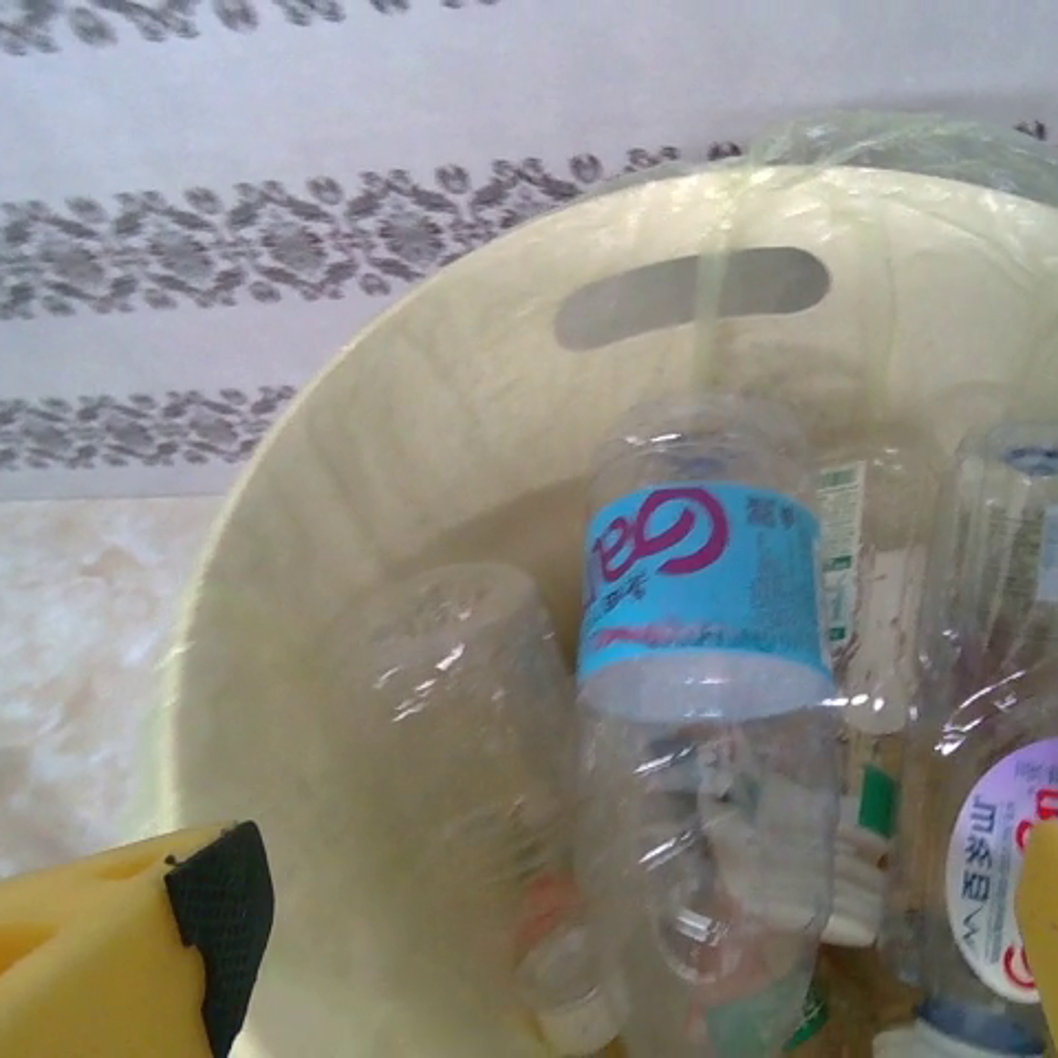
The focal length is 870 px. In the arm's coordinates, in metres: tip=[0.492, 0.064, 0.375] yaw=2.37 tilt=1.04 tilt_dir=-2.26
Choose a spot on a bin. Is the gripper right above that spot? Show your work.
Bin: pixel (375, 422)
Going straight down, the gripper lands at: (723, 999)
Offset right in the image ≈ -0.087 m
Offset up in the image ≈ 0.141 m
Image right, in the arm's axes = (cos(yaw), sin(yaw)) = (cos(2.37), sin(2.37)) = (-0.717, 0.697)
Image up, in the arm's axes = (-sin(yaw), cos(yaw)) = (-0.697, -0.717)
Move = offset right × image right + offset up × image up = -0.087 × (-0.717, 0.697) + 0.141 × (-0.697, -0.717) = (-0.036, -0.162) m
Goal = tip + move = (0.492, 0.064) + (-0.036, -0.162) = (0.456, -0.098) m
Length of the move = √((-0.036)² + (-0.162)²) = 0.166 m
Lined up (within 0.02 m)? 0.166 ≥ 0.02, so no
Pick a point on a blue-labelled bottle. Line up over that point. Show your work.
Blue-labelled bottle: pixel (704, 578)
Going straight down, the gripper lands at: (723, 999)
Offset right in the image ≈ 0.003 m
Offset up in the image ≈ 0.090 m
Image right, in the arm's axes = (cos(yaw), sin(yaw)) = (cos(2.37), sin(2.37)) = (-0.717, 0.697)
Image up, in the arm's axes = (-sin(yaw), cos(yaw)) = (-0.697, -0.717)
Move = offset right × image right + offset up × image up = 0.003 × (-0.717, 0.697) + 0.090 × (-0.697, -0.717) = (-0.065, -0.062) m
Goal = tip + move = (0.492, 0.064) + (-0.065, -0.062) = (0.427, 0.002) m
Length of the move = √((-0.065)² + (-0.062)²) = 0.090 m
Lined up to begin with (within 0.02 m)? 0.090 ≥ 0.02, so no
